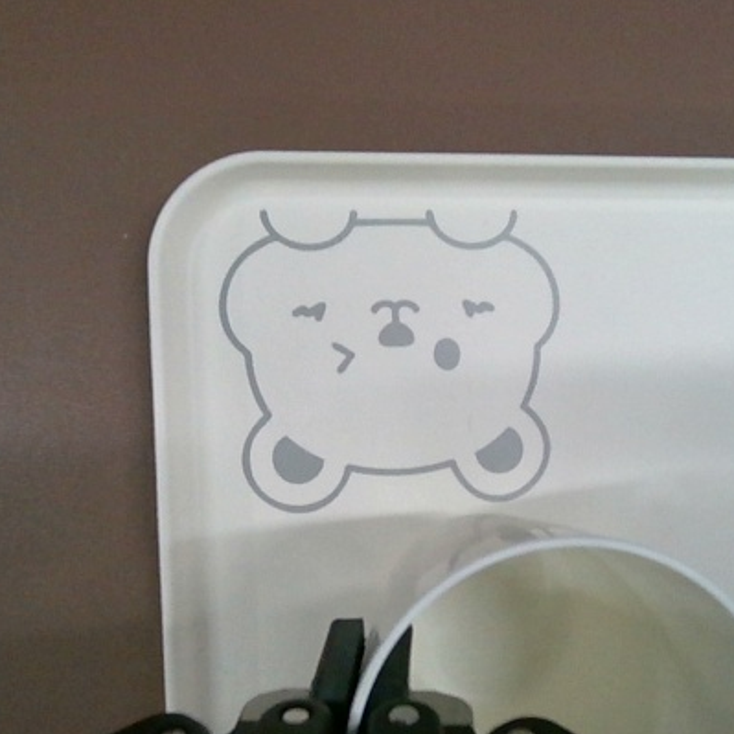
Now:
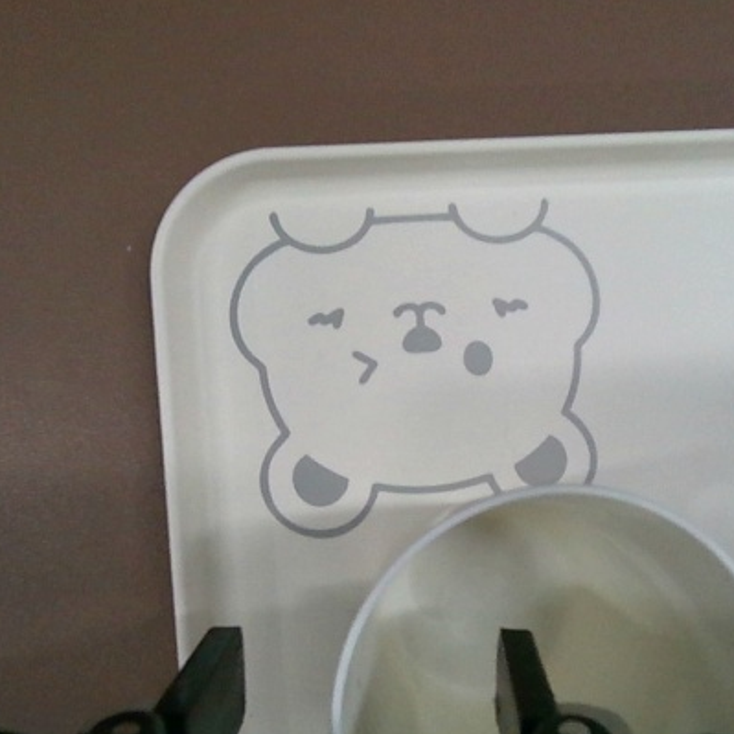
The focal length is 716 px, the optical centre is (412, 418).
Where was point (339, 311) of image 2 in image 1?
[321, 305]
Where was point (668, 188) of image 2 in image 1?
[626, 207]
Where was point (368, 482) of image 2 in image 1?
[342, 464]
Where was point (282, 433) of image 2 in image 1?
[264, 415]
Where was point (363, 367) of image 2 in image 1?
[341, 357]
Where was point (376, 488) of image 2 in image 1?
[349, 469]
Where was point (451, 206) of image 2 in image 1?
[428, 213]
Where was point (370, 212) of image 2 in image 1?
[354, 214]
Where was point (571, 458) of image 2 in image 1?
[526, 449]
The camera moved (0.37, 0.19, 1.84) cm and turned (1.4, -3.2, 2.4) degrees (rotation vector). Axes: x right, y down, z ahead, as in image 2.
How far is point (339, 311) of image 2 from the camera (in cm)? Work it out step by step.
Same point in image 1: (321, 305)
Lens distortion: small
With the camera's turn undone = (321, 305) rotated by (-1.4, 3.2, -2.4) degrees = (357, 326)
Parallax in x = 357 - 339 = 18 px
Pixels from centre = 357 - 412 = -55 px
Depth = (focal length * move right - pixels from centre * move ahead) / parallax = (716 * 0.37 - (-55) * 1.84) / 18 = (264.92 - (-101.2)) / 18 = 366.12 / 18 = 20.3 cm
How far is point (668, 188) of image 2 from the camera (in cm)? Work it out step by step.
Same point in image 1: (626, 207)
Lens distortion: small
With the camera's turn undone = (626, 207) rotated by (-1.4, 3.2, -2.4) degrees = (660, 213)
Parallax in y = 213 - 188 = 25 px
Pixels from centre = 213 - 418 = -205 px
Depth = (focal length * move down - pixels from centre * move ahead) / parallax = (716 * 0.19 - (-205) * 1.84) / 25 = (136.04 - (-377.2)) / 25 = 513.24 / 25 = 20.5 cm
